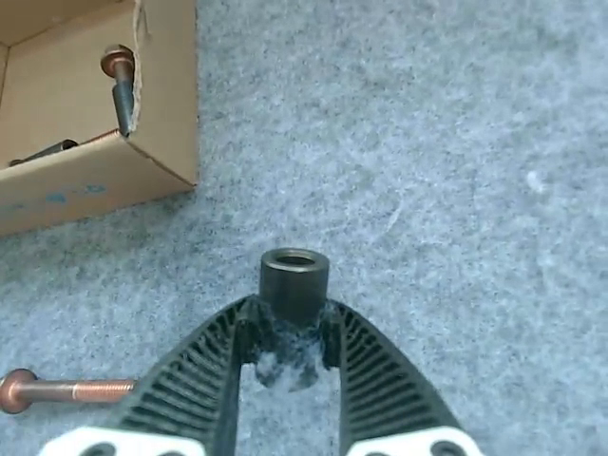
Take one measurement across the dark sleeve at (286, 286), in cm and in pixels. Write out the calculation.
Real size ≈ 1.7 cm
Edge pixels: (259, 284), (326, 290)
Size in pixels = √((326 − 259)² + (290 − 284)²) = 67 px
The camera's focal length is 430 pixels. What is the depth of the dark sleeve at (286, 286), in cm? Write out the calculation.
Distance from the camera = focal length × real size ÷ size in pixels = 430 × 1.7 ÷ 67 = 10.9 cm
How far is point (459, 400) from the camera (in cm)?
14.8
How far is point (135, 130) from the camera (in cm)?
17.0
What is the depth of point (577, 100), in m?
0.16
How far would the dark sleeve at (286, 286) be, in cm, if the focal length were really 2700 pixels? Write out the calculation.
Distance from the camera = focal length × real size ÷ size in pixels = 2700 × 1.7 ÷ 67 = 68.5 cm
